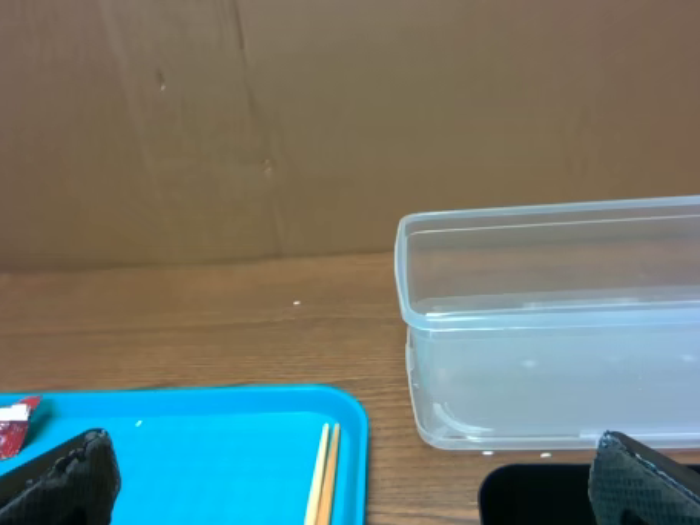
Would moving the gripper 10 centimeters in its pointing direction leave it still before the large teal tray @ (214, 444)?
yes
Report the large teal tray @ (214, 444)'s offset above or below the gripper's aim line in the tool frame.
19.0 centimeters down
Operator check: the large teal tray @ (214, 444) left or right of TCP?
Left!
